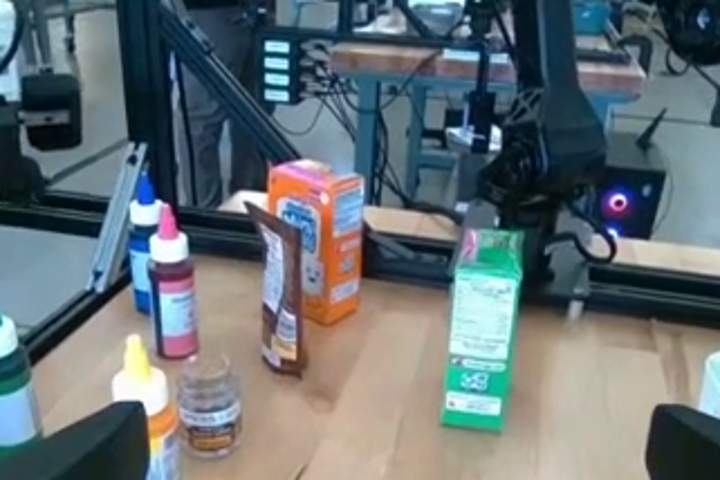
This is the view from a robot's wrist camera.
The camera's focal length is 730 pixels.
**Question:** Looking down from my wrist, is the small jar seen at (209, 395) off to my left? Answer in JSON.
**Answer:** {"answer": true}

**Question:** Looking down from my wrist, is the yellow squeeze bottle seen at (140, 384) off to my left? Answer in JSON.
**Answer:** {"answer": true}

**Question:** how much further forward from the jaw tips to the small jar seen at (209, 395)
I need it in mm. Roughly is fine. Answer in JSON.
**Answer:** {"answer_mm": 303}

